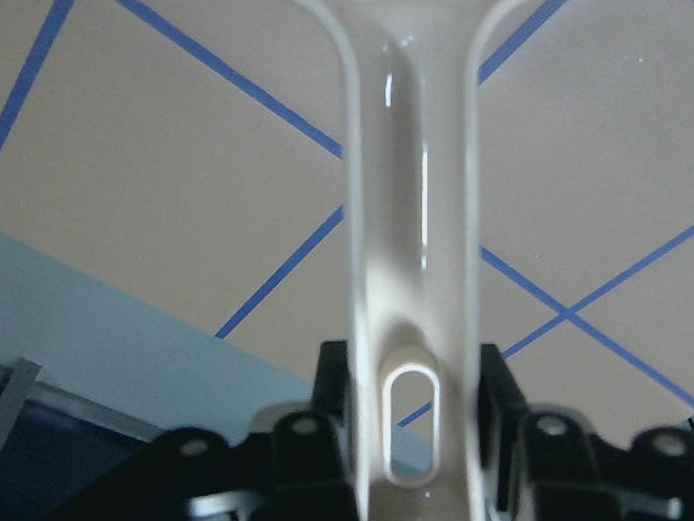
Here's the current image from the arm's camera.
| the surface at [535, 1]/the surface at [276, 269] closer to camera | The surface at [535, 1]. |
| measured depth of the surface at [582, 267] | 0.489 meters. |
| the surface at [578, 334] depth from viewpoint | 0.533 meters. |
| closest between the surface at [331, 447] and the surface at [667, 38] | The surface at [331, 447]. |
| the surface at [489, 149] distance from lens | 0.429 meters. |
